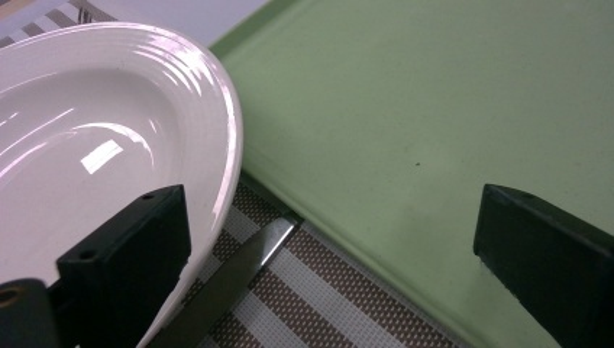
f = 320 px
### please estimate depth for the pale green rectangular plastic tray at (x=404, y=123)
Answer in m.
About 0.168 m.

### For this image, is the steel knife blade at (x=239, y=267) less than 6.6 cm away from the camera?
No.

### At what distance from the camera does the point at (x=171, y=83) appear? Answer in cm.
About 17.3 cm.

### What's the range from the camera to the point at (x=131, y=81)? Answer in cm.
About 18.4 cm.

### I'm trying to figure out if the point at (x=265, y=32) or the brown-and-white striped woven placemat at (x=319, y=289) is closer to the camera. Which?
The brown-and-white striped woven placemat at (x=319, y=289).

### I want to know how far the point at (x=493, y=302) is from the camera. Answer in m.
About 0.118 m.

